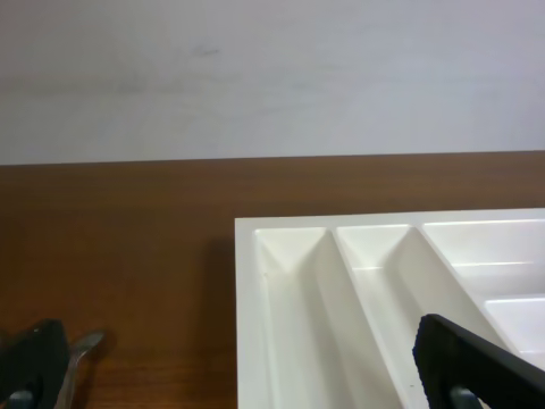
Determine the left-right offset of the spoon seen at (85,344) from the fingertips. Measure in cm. Roughly 12.6 centimeters left.
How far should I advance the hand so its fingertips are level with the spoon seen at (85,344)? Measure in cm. 14.2 centimeters or so.
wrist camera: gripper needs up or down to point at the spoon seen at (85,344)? Direction: down.
